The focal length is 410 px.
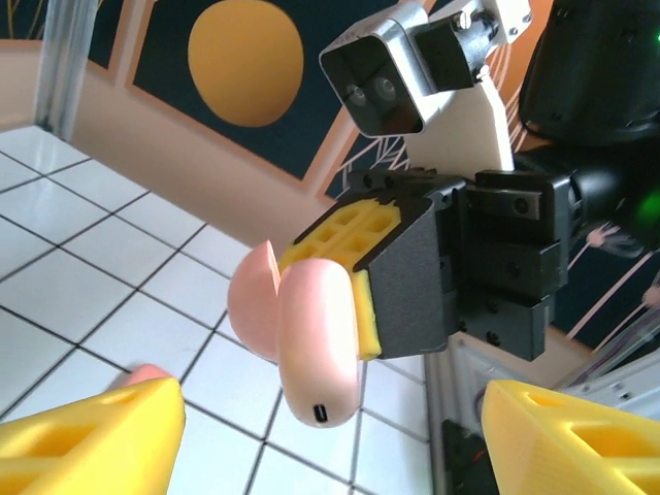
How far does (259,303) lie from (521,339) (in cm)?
9.8

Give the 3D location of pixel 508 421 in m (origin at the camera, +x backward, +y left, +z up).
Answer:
(-0.079, -0.035, -0.034)

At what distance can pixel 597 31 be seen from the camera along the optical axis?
0.162 metres

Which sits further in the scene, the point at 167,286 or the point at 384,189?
the point at 167,286

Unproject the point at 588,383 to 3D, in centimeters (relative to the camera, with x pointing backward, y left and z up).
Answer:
(-38.3, -24.7, -12.6)

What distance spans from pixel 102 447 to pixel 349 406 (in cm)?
6.1

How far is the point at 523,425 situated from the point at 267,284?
0.251 ft

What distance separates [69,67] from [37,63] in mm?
40

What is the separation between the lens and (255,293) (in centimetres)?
12.4

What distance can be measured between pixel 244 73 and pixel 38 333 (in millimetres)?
438

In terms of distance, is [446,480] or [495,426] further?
[446,480]

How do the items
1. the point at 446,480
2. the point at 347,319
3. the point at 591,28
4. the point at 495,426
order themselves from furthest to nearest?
the point at 446,480 → the point at 591,28 → the point at 347,319 → the point at 495,426

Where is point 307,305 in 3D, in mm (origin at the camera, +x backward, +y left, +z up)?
(-106, 5, -15)

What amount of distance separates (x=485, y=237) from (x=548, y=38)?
0.326ft

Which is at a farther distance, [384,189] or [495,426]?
[384,189]

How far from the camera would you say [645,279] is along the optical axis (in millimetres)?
629

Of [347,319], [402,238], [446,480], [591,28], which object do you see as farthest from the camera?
[446,480]

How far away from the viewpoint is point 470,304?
0.544ft

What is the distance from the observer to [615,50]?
0.161 m

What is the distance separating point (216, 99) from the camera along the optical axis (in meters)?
0.630

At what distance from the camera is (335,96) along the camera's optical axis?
1.974ft

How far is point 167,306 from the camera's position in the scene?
474mm

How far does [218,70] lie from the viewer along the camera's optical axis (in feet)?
2.007
